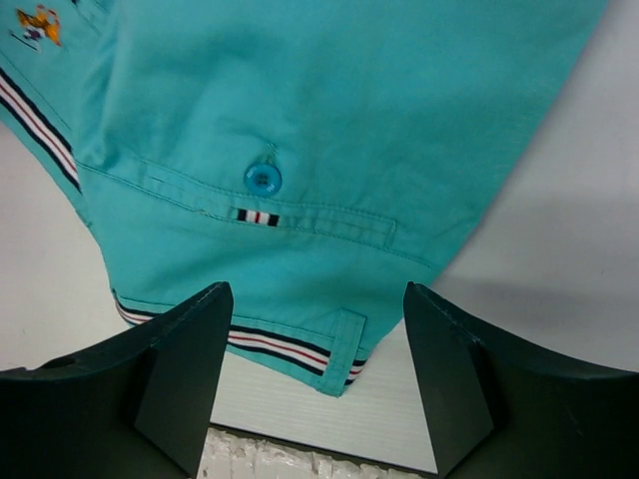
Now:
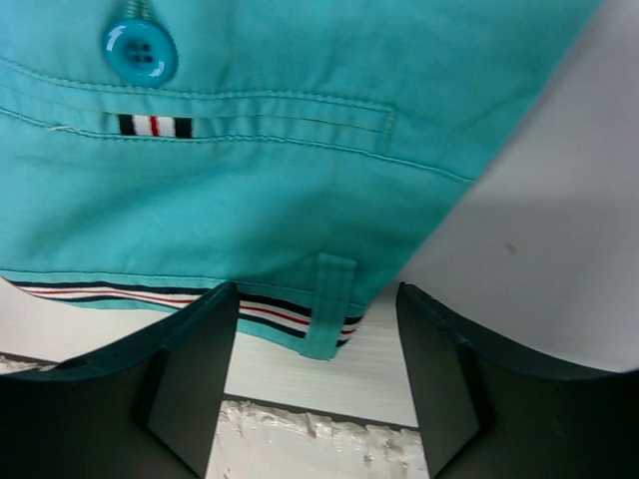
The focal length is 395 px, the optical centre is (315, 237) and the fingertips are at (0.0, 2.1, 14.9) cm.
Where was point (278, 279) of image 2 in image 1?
[309, 326]
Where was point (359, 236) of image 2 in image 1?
[369, 299]
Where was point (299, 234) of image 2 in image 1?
[330, 294]
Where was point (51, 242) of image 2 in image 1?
[166, 282]
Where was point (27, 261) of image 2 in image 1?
[145, 294]
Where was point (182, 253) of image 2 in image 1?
[250, 300]
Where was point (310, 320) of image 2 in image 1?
[328, 361]
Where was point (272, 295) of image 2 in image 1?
[303, 338]
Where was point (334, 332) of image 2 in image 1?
[345, 372]
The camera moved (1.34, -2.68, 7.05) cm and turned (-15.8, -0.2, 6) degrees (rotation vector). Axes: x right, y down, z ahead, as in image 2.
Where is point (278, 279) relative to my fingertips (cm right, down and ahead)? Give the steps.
Same point in image 1: (309, 326)
Lens distortion: small
With the camera's turn undone = (309, 326) rotated by (15.8, 0.2, -6) degrees = (314, 216)
Disparity in y = 216 - 279 = -63 px
Pixels from centre = 216 - 237 = -21 px
Depth = (focal length * move down - pixels from centre * move ahead) / disparity = (395 * (-2.68) - (-21) * 7.05) / (-63) = (-1058.6 - (-148.05)) / (-63) = -910.55 / (-63) = 14.5 cm
Right of the camera = (x - centre x) * depth / focal length = (278 - 315) * 14.5 / 395 = -1.4 cm
Down from the camera = (y - centre y) * depth / focal length = (279 - 237) * 14.5 / 395 = 1.5 cm
Offset = (right, down, depth) - fingertips = (-1.4, 1.5, 14.5) - (0.0, 2.1, 14.9) = (-1.4, -0.6, -0.4) cm
Between the fingers? yes
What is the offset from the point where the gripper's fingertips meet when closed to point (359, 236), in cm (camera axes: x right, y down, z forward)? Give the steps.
Same point in image 1: (369, 299)
Lens distortion: small
With the camera's turn undone = (369, 299) rotated by (15.8, 0.2, -6) degrees = (371, 183)
Disparity in y = 183 - 236 = -53 px
Pixels from centre = 183 - 237 = -54 px
Depth = (focal length * move down - pixels from centre * move ahead) / disparity = (395 * (-2.68) - (-54) * 7.05) / (-53) = (-1058.6 - (-380.7)) / (-53) = -677.9 / (-53) = 12.8 cm
Right of the camera = (x - centre x) * depth / focal length = (359 - 315) * 12.8 / 395 = 1.4 cm
Down from the camera = (y - centre y) * depth / focal length = (236 - 237) * 12.8 / 395 = 0.0 cm
Offset = (right, down, depth) - fingertips = (1.4, 0.0, 12.8) - (0.0, 2.1, 14.9) = (1.4, -2.1, -2.1) cm
Between the fingers? no
